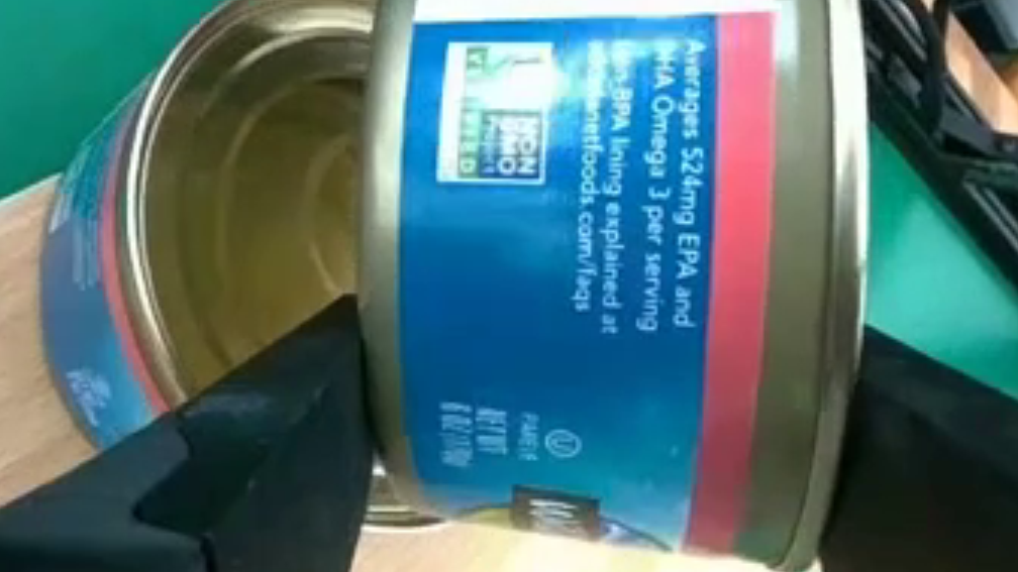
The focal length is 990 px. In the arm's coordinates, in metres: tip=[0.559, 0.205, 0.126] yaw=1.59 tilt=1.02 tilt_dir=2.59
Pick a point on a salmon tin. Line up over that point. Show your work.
Salmon tin: at (616, 219)
Where the gripper would land: (130, 470)
Offset right in the image ≈ -0.021 m, ignoring height (the point only appears right of the landing spot because of the viewpoint)
Offset up in the image ≈ 0.001 m
Image right, in the arm's axes = (cos(yaw), sin(yaw)) = (cos(1.59), sin(1.59)) = (-0.019, 1.000)
Image up, in the arm's axes = (-sin(yaw), cos(yaw)) = (-1.000, -0.019)
Move = offset right * image right + offset up * image up = -0.021 * (-0.019, 1.000) + 0.001 * (-1.000, -0.019) = (-0.001, -0.021) m
New position = tip + move = (0.559, 0.205) + (-0.001, -0.021) = (0.558, 0.184) m
Length of the move = sqrt((-0.001)^2 + (-0.021)^2) = 0.021 m
Lined up already (within 0.02 m)? 0.021 >= 0.02, so no
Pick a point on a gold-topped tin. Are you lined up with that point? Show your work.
Gold-topped tin: at (234, 231)
Where the gripper would land: (130, 470)
Offset right in the image ≈ -0.028 m, ignoring height (the point only appears right of the landing spot because of the viewpoint)
Offset up in the image ≈ 0.017 m
Image right, in the arm's axes = (cos(yaw), sin(yaw)) = (cos(1.59), sin(1.59)) = (-0.019, 1.000)
Image up, in the arm's axes = (-sin(yaw), cos(yaw)) = (-1.000, -0.019)
Move = offset right * image right + offset up * image up = -0.028 * (-0.019, 1.000) + 0.017 * (-1.000, -0.019) = (-0.016, -0.028) m
New position = tip + move = (0.559, 0.205) + (-0.016, -0.028) = (0.543, 0.177) m
Length of the move = sqrt((-0.016)^2 + (-0.028)^2) = 0.032 m
Lined up (within 0.02 m)? 0.032 >= 0.02, so no
